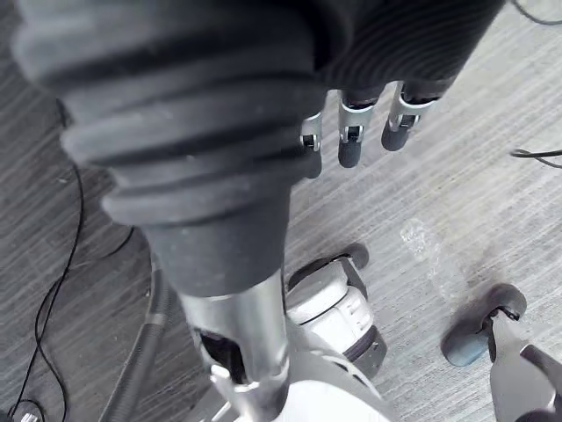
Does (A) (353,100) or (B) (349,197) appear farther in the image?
(B) (349,197)

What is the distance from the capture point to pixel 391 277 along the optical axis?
1.940ft

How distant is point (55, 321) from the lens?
2.323ft

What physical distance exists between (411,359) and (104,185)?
845 millimetres

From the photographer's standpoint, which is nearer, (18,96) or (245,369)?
(245,369)

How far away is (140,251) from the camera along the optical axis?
0.669m

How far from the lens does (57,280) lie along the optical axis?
2.312 ft

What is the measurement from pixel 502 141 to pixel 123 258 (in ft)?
2.998

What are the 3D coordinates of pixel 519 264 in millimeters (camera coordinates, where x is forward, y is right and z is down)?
(559, 518, 90)

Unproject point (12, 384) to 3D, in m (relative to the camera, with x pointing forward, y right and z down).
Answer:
(0.735, -0.750, 0.467)

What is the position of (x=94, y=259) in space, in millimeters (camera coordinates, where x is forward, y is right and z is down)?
(687, -467, 99)

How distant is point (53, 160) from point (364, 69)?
2.869ft

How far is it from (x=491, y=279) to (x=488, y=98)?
1.263 feet

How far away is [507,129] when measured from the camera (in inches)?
21.89

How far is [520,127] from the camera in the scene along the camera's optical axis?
0.553m

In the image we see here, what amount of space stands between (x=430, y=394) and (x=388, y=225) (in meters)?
0.388

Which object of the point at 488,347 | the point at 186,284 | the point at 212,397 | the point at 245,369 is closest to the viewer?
the point at 186,284

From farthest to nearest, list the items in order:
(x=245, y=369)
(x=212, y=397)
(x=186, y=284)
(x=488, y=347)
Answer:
(x=488, y=347), (x=212, y=397), (x=245, y=369), (x=186, y=284)

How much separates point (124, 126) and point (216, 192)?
0.81 inches

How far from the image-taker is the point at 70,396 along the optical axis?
70.8 cm

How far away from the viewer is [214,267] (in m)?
0.066

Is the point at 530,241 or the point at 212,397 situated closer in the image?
the point at 212,397

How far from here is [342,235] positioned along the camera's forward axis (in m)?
0.600
